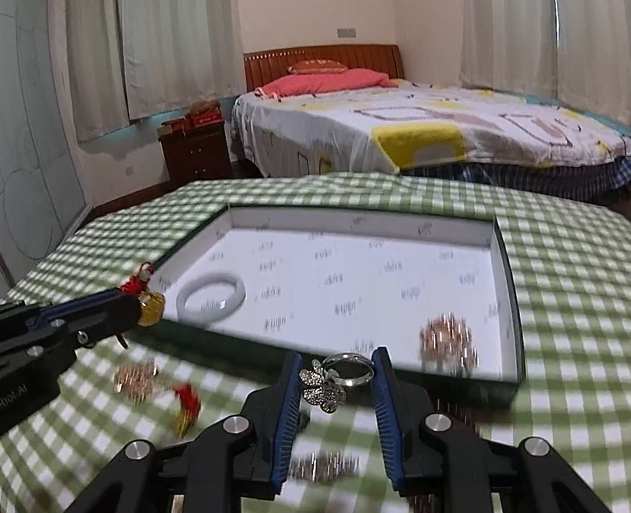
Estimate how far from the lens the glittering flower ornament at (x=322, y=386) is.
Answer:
approximately 11.7 centimetres
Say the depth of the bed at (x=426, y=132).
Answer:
approximately 60.7 centimetres
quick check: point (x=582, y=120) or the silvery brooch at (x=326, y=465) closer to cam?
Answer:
the silvery brooch at (x=326, y=465)
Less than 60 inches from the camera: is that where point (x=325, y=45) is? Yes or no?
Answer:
no
